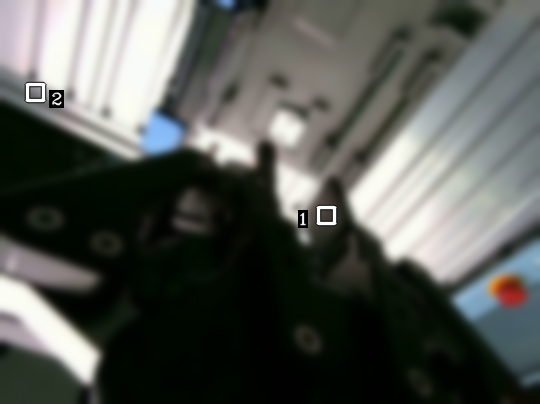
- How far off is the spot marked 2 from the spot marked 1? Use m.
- approximately 0.365 m
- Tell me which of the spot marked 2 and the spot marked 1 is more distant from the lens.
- the spot marked 2
